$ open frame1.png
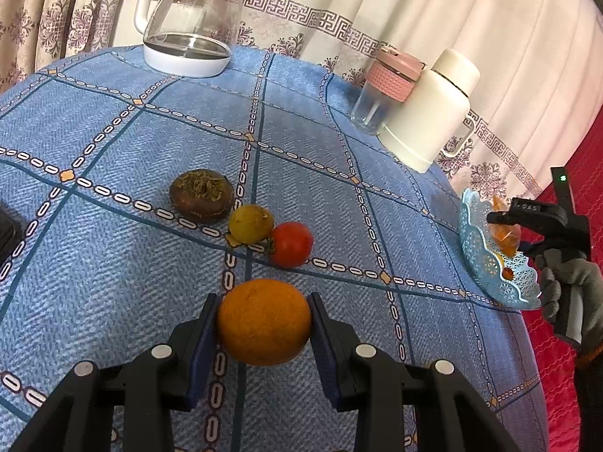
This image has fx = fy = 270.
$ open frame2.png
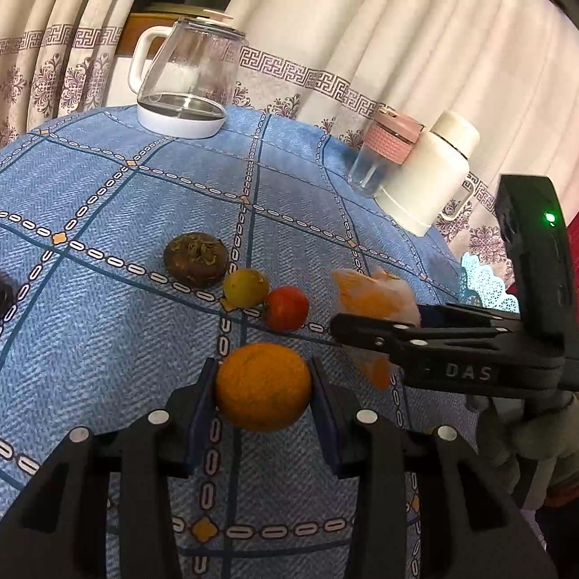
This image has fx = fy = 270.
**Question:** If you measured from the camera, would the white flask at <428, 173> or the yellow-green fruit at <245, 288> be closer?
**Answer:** the yellow-green fruit

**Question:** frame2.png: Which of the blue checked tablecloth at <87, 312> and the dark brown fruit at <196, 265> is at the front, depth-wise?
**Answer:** the blue checked tablecloth

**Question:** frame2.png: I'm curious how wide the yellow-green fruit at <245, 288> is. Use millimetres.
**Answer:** 28 millimetres

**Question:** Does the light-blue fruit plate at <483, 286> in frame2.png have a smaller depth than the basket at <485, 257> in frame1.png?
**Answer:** no

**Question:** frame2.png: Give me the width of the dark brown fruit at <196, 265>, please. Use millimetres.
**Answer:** 42 millimetres

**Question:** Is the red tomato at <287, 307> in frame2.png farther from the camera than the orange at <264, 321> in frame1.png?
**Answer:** yes

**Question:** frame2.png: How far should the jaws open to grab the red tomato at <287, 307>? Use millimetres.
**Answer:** 26 millimetres

